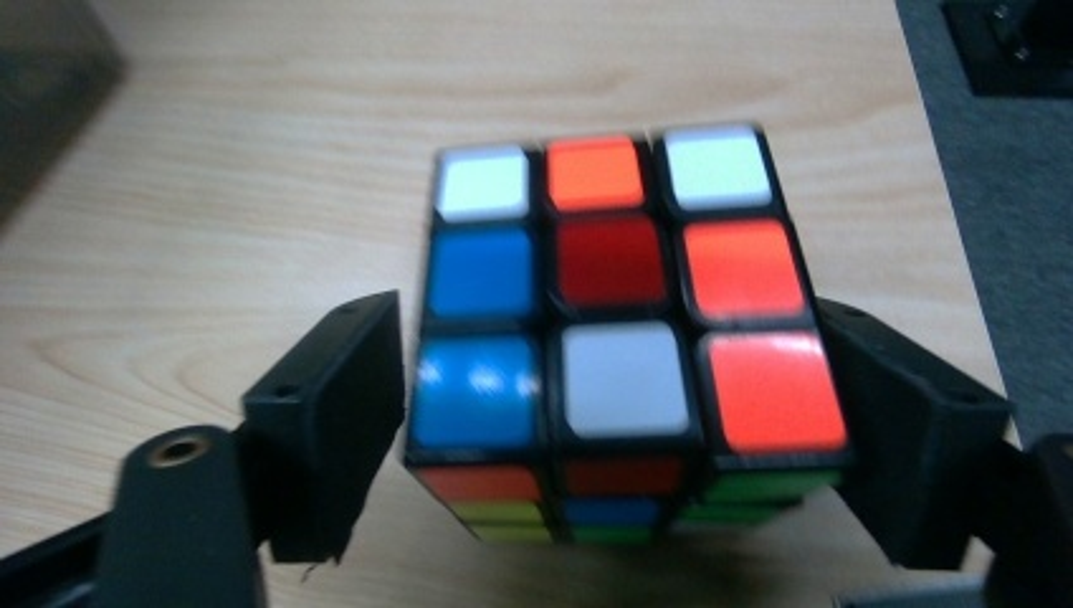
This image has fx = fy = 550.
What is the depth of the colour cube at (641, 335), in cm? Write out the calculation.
Real size ≈ 5.3 cm
Endpoints: (419, 357), (817, 319)
Apparent size = √((817 - 419)² + (357 - 319)²) = 400 px
Depth = focal length × real size / apparent size = 550 × 5.3 / 400 = 7.3 cm
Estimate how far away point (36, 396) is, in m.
0.144
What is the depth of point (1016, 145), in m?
0.970
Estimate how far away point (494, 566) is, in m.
0.113
